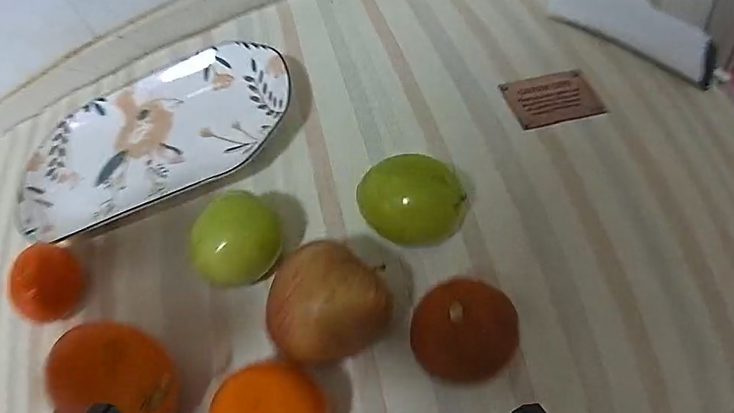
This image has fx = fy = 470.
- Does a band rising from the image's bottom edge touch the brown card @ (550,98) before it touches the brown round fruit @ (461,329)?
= no
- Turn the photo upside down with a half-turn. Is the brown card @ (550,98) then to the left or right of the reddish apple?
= left
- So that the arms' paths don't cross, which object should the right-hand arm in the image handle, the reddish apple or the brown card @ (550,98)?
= the brown card
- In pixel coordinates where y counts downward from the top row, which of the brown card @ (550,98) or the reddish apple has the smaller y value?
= the brown card
